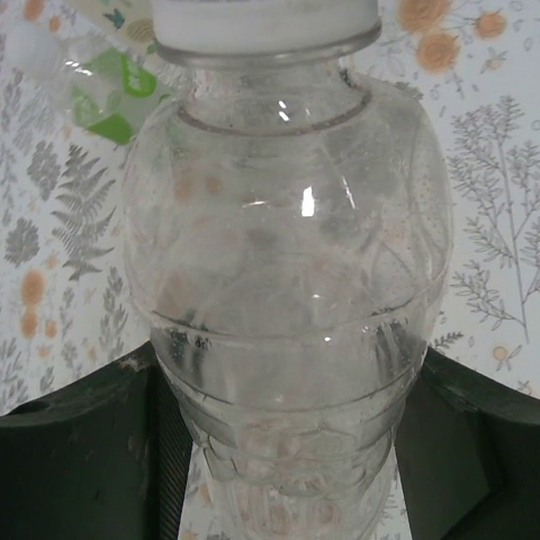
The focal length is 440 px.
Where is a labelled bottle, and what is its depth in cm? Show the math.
Location: (93, 83)
Endpoints: (58, 109), (107, 41)
Span in the image = sqrt((107 - 58)^2 + (109 - 41)^2) = 84 px
Physical span: about 6.4 cm
Distance from the camera = focal length * physical span / span in the image = 440 * 6.4 / 84 = 33.5 cm
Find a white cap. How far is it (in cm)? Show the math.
Location: (34, 50)
Endpoints: (23, 71), (45, 30)
Span in the image = sqrt((45 - 23)^2 + (71 - 30)^2) = 47 px
Physical span: about 3.1 cm
Distance from the camera = focal length * physical span / span in the image = 440 * 3.1 / 47 = 29.0 cm
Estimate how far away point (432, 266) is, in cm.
32.2
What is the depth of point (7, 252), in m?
0.529
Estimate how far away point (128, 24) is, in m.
0.385
